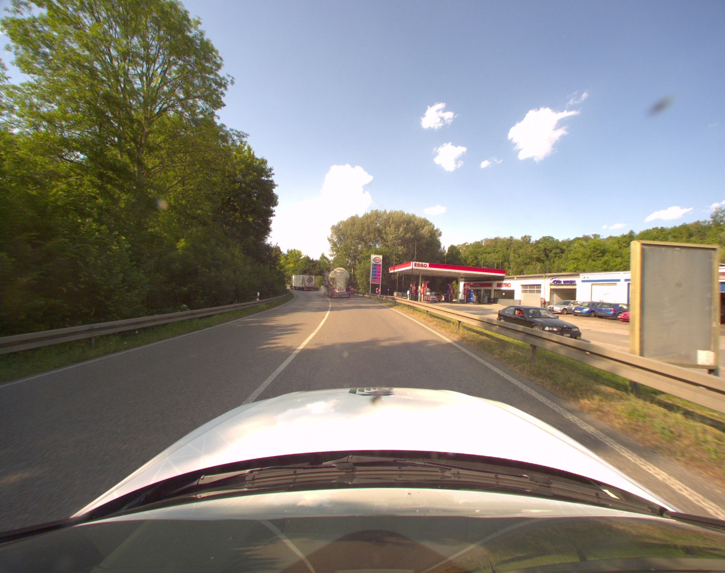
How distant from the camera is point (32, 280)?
6362mm

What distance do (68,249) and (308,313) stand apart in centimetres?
1011

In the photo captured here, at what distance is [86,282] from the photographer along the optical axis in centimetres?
772

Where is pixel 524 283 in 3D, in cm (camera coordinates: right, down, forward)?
(2174, -28, 3772)

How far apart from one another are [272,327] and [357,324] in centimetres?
332

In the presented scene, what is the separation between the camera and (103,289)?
798cm

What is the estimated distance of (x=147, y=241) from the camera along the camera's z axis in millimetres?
14643

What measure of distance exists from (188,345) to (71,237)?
15.0 feet

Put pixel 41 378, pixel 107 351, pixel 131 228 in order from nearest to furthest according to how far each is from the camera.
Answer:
pixel 41 378 → pixel 107 351 → pixel 131 228

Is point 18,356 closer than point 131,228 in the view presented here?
Yes

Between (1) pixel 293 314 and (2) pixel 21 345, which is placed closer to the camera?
(2) pixel 21 345

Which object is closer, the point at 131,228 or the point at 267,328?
the point at 267,328

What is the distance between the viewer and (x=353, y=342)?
24.4ft

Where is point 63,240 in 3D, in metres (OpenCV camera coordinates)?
(-8.43, -1.23, 7.53)

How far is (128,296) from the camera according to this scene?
8.45 meters

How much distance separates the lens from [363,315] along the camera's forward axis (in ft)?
46.9

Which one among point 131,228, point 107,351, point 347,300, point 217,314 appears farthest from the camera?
point 347,300

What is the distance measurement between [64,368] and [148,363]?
144 cm

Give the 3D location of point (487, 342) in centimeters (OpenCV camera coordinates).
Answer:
(303, 145, 685)

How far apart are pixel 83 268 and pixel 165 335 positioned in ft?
10.3

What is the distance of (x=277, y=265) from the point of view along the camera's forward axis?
35.5 metres

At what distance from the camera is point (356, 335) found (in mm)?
8486

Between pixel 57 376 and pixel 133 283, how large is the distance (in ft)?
17.5
